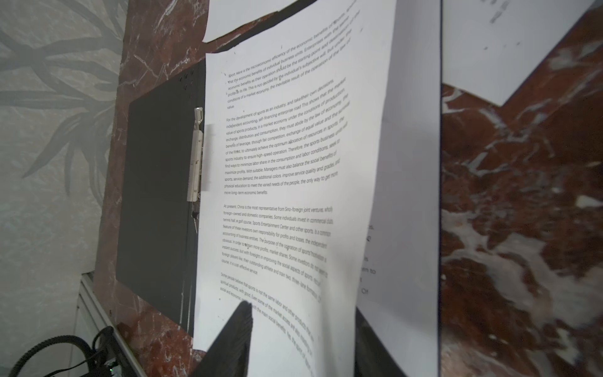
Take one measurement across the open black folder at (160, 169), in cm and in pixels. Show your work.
True size ~ 30.8 cm
Edges: (154, 307), (165, 82)
Apparent size = sqrt((165 - 154)**2 + (307 - 82)**2) = 225 px
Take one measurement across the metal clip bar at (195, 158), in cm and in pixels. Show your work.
True size ~ 10.2 cm
Edges: (192, 202), (200, 107)
Apparent size = sqrt((200 - 192)**2 + (202 - 107)**2) = 95 px
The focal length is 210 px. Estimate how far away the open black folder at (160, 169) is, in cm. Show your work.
Distance = focal length * true size / apparent size = 210 * 30.8 / 225 = 28.7 cm
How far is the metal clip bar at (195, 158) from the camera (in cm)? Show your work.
Distance = focal length * true size / apparent size = 210 * 10.2 / 95 = 22.5 cm
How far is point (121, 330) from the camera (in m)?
0.366
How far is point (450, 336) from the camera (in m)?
0.112
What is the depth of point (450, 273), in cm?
11.3
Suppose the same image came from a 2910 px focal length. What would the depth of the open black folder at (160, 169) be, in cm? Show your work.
Distance = focal length * true size / apparent size = 2910 * 30.8 / 225 = 398.3 cm
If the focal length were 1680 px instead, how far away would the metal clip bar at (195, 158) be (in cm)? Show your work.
Distance = focal length * true size / apparent size = 1680 * 10.2 / 95 = 180.4 cm
